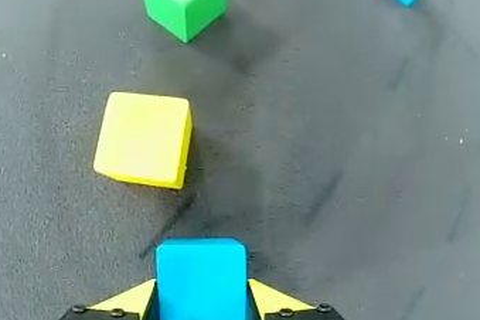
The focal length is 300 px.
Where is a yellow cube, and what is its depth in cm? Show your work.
Position in the image: (145, 139)
Edge pixels: (137, 183), (151, 95)
Size in pixels = √((151 - 137)² + (183 - 95)²) = 89 px
True size ≈ 3.1 cm
Depth = focal length · true size / size in pixels = 300 · 3.1 / 89 = 10.4 cm
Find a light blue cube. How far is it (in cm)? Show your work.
Position in the image: (201, 272)
Edge pixels: (157, 283), (247, 283)
Size in pixels = 247 - 157 = 90 px
True size ≈ 2.9 cm
Depth = focal length · true size / size in pixels = 300 · 2.9 / 90 = 9.7 cm
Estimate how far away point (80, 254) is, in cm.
12.2
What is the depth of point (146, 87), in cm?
13.3
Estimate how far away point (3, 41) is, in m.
0.137
